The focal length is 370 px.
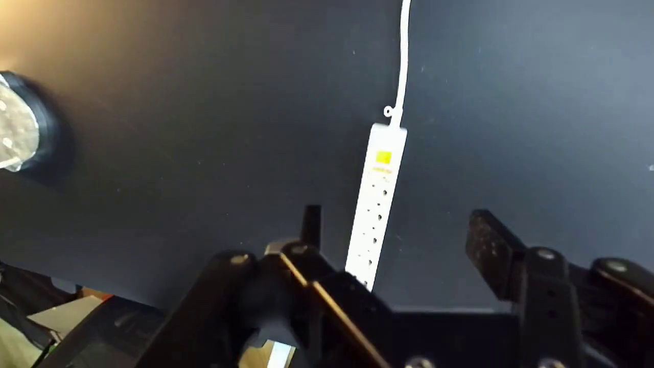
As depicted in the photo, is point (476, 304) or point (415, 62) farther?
point (476, 304)

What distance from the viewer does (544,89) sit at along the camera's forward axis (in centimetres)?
49.9

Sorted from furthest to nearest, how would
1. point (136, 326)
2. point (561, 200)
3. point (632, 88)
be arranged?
point (136, 326)
point (561, 200)
point (632, 88)

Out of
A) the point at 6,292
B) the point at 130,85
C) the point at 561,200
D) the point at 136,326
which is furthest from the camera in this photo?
the point at 6,292

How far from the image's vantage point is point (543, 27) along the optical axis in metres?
0.474

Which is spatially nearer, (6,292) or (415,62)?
(415,62)

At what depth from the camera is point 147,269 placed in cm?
76.5

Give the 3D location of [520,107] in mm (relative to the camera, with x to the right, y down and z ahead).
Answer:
(261, -107, 512)

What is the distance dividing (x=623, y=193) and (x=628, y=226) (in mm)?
53

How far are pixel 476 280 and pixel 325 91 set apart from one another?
1.287 feet

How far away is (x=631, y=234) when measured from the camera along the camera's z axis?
542 millimetres

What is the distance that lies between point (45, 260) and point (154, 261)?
0.278 m

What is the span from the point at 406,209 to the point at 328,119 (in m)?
0.188

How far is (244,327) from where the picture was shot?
0.115 meters

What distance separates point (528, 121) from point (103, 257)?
822 mm

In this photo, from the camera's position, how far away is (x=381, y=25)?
51.0 cm

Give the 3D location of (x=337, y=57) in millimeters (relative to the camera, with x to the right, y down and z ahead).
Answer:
(12, -184, 537)

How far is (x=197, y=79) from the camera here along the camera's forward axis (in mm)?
595

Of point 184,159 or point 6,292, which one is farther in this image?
point 6,292

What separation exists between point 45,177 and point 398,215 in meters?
0.681

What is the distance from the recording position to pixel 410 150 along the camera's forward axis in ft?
1.850

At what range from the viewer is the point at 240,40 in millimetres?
558

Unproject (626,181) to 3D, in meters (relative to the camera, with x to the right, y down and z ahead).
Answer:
(0.411, -0.006, 0.518)
